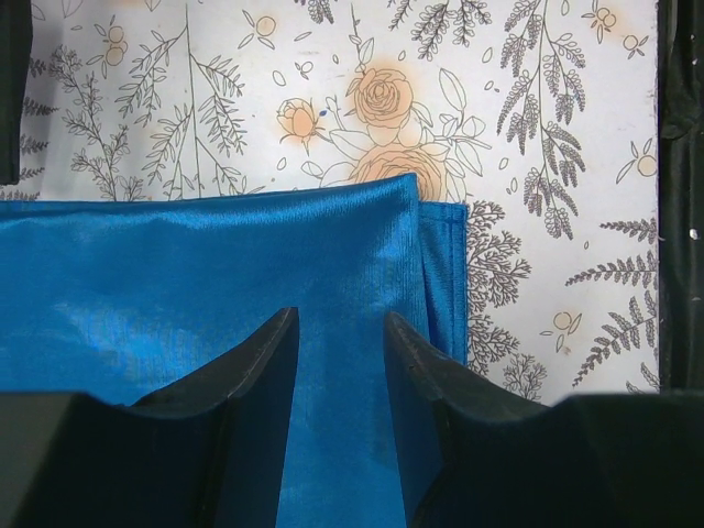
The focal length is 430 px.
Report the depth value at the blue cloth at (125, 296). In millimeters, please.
199 mm

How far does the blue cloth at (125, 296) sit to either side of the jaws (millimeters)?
left: 100 mm

